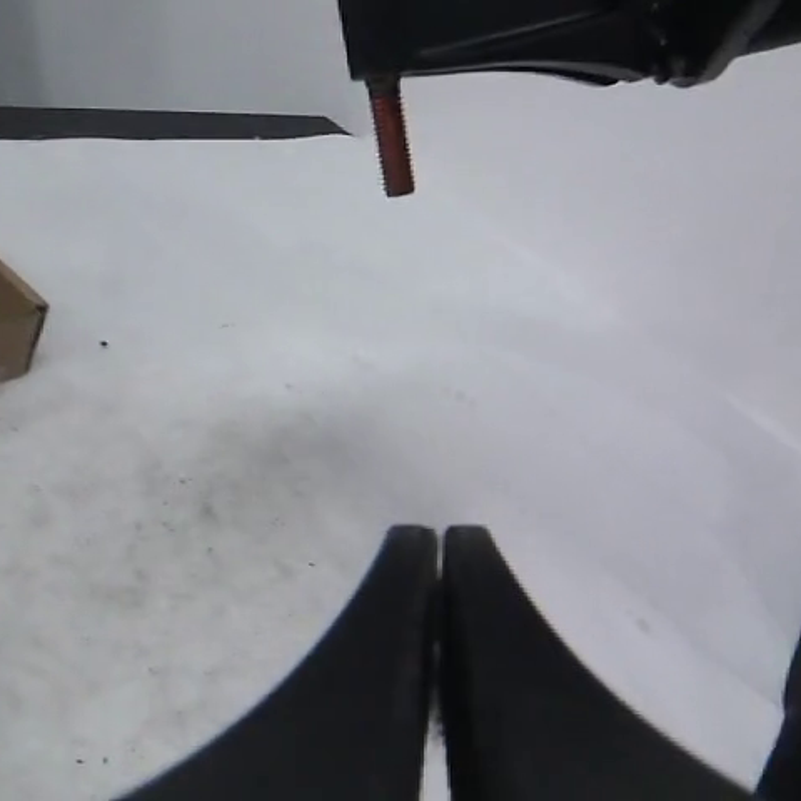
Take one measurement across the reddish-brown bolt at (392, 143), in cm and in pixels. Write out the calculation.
Real size ≈ 3.4 cm
Endpoints: (382, 79), (401, 196)
Size in the image = √((401 − 382)² + (196 − 79)²) = 119 px
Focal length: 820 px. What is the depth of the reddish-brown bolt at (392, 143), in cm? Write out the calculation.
Distance = focal length × real size / size in the image = 820 × 3.4 / 119 = 23.4 cm
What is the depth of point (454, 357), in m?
0.601
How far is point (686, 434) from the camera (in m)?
0.659
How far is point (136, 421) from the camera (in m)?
0.411
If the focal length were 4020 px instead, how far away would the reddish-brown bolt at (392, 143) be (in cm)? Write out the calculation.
Distance = focal length × real size / size in the image = 4020 × 3.4 / 119 = 114.9 cm
